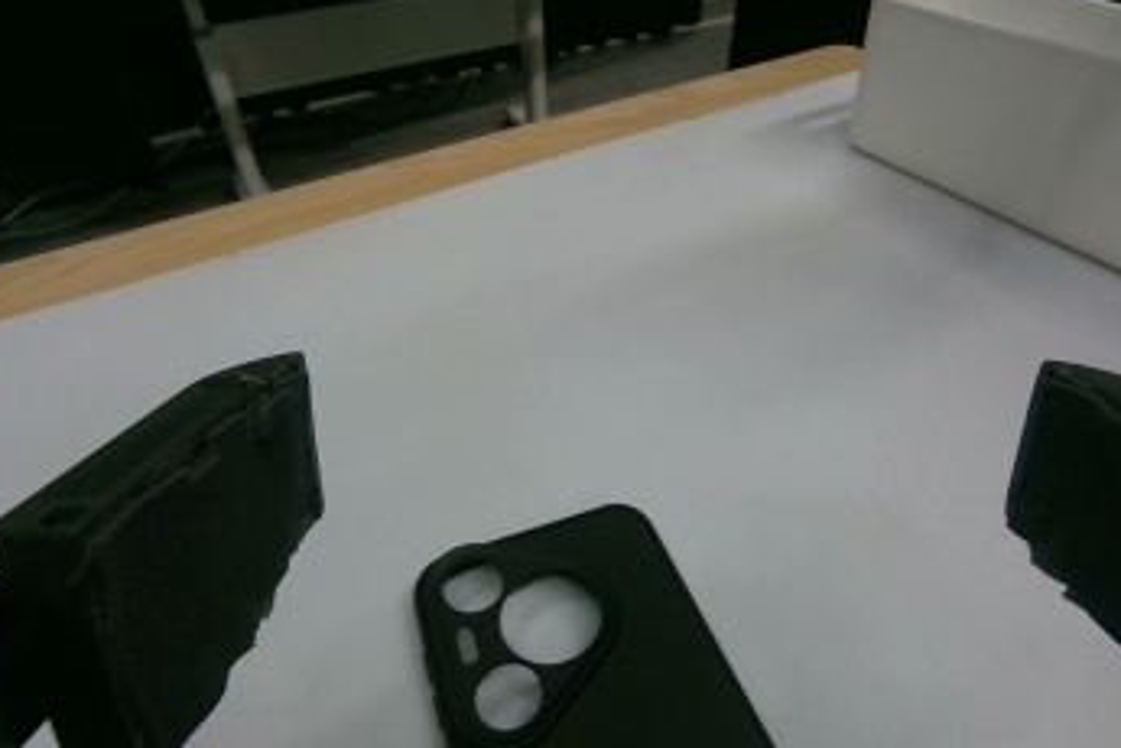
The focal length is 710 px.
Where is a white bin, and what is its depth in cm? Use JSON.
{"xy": [1077, 147], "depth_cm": 34.1}
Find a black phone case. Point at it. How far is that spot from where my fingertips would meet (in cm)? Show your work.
Where the fingertips would meet: pixel (662, 399), depth ≈ 11.2 cm
Black phone case: pixel (602, 652), depth ≈ 18.9 cm
Forward = object depth − fingertip depth = 18.9 − 11.2 = 7.7 cm
Right of the fingertips ≈ -0.9 cm
Down from the fingertips ≈ 7.2 cm
Straight-line distance = √(forward² + right² + down²) = √(7.7² + (-0.9)² + 7.2²) = 10.6 cm
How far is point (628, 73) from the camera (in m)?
2.30
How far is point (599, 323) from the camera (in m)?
0.32
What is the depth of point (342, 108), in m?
2.03
